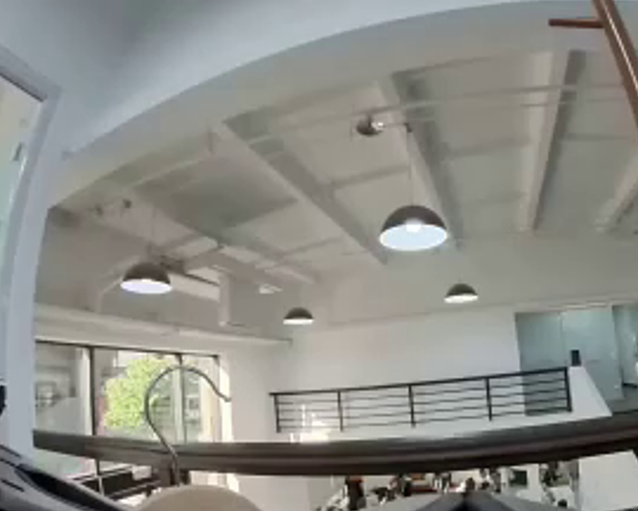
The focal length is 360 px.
Is it point 554,95 or point 443,400 that's closer to the camera?
Options: point 554,95 | point 443,400
point 554,95

Is it point 556,372 or point 419,48 that's closer to the camera?
Options: point 556,372 | point 419,48
point 419,48

Is it point 187,303 or point 343,287 that's closer to the camera?
Options: point 343,287 | point 187,303
point 187,303

What distance separates point 211,102 from the camera?
Options: 3.5 m | 1.5 m | 2.3 m
1.5 m

